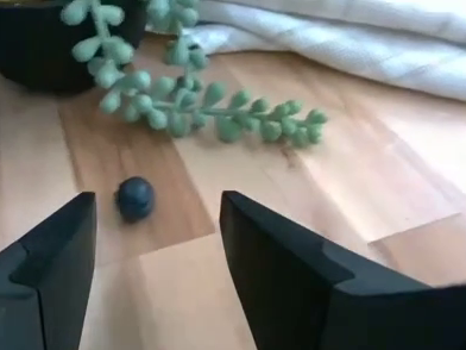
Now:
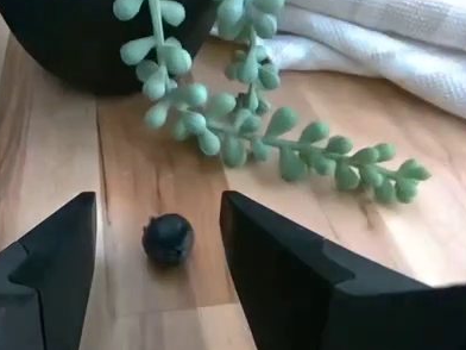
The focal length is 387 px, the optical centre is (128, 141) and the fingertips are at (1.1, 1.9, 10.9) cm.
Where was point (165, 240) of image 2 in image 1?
[133, 200]
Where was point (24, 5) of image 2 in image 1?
out of view
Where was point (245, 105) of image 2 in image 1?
[183, 85]
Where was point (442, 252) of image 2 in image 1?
[345, 177]
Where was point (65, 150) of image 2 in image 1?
[36, 144]
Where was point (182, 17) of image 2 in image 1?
[121, 17]
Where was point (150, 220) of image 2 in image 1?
[118, 186]
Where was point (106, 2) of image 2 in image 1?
[55, 12]
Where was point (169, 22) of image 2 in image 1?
[110, 22]
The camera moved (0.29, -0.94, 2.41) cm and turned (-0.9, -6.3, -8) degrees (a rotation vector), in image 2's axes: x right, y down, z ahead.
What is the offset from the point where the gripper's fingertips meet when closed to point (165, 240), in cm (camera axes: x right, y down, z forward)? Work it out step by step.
In image 1: (133, 200)
Lens distortion: small
Without the rotation = (133, 200) rotated by (0.9, 6.3, 8) degrees = (168, 197)
Parallax in y = 197 − 240 = -43 px
Pixels from centre = 197 − 141 = 56 px
Depth = (focal length × move down − pixels from centre × move ahead) / parallax = (387 × (-0.94) − 56 × 2.41) / (-43) = (-363.78 − 134.96) / (-43) = -498.74 / (-43) = 11.6 cm
Right of the camera = (x − centre x) × depth / focal length = (165 − 128) × 11.6 / 387 = 1.1 cm
Down from the camera = (y − centre y) × depth / focal length = (240 − 141) × 11.6 / 387 = 3.0 cm
Offset = (right, down, depth) − fingertips = (1.1, 3.0, 11.6) − (1.1, 1.9, 10.9) = (0.0, 1.1, 0.7) cm
Between the fingers? maybe
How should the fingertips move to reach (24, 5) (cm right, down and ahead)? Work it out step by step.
In image 1: out of view, so can't triangulate
Depth by eye ≈ 13.0 cm
Right of the camera = (x − centre x) × depth / focal length = (24 − 128) × 13.0 / 387 = -3.5 cm
Down from the camera = (y − centre y) × depth / focal length = (5 − 141) × 13.0 / 387 = -4.6 cm
Offset = (right, down, depth) − fingertips = (-3.5, -4.6, 13.0) − (1.1, 1.9, 10.9) = (-4.6, -6.5, 2.1) cm
Between the fingers? no
